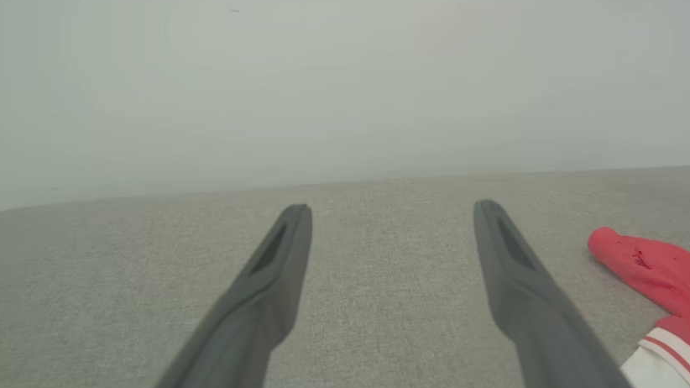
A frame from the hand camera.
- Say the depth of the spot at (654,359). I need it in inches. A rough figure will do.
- 9 inches from the camera.
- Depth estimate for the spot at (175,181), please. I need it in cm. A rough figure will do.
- About 63 centimetres.
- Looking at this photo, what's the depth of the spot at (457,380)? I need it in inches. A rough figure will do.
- Depth: 9 inches.
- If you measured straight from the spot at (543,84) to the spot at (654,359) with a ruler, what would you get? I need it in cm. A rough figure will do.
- 48 centimetres or so.
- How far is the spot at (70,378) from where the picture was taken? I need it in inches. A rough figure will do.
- About 10 inches from the camera.
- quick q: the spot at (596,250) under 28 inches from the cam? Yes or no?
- Yes
